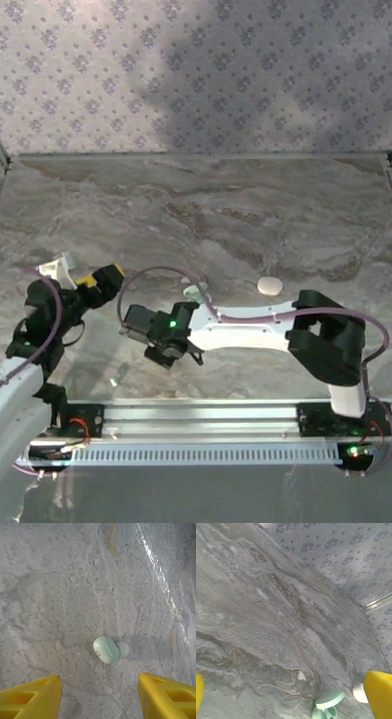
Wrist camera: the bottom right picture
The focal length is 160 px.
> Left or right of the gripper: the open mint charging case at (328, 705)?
Right
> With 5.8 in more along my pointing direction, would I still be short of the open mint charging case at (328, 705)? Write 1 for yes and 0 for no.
0
